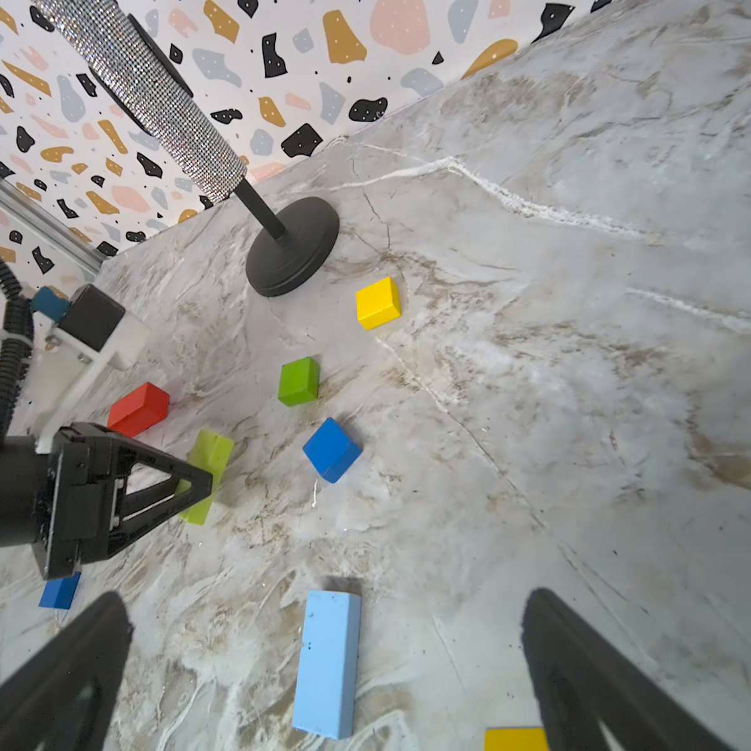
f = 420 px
(1) Up-down offset from the TCP line to the light blue brick, per the wrist camera? No need to be exact.
Solution: Looks like 14 centimetres down.
(2) Determine if the black round stand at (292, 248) is positioned left of the end effector.
Solution: Yes.
(3) What is the Euclidean distance from the gripper fingertips to the red block? No need to be exact.
Solution: Around 38 centimetres, I'd say.
(4) How far must I push the gripper forward so the fingertips line up with the black round stand? No need to be exact.
Solution: Around 36 centimetres to go.
